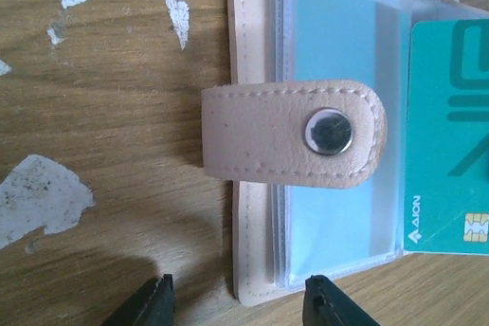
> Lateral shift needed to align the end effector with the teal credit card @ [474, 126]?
3.3 in to the right.
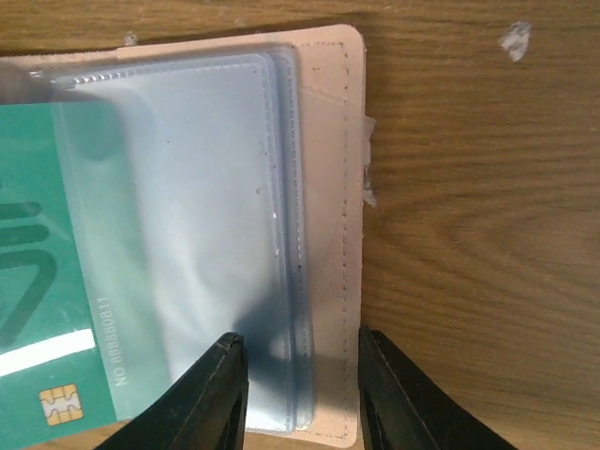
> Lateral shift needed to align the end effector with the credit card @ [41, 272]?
2.5 in to the left.
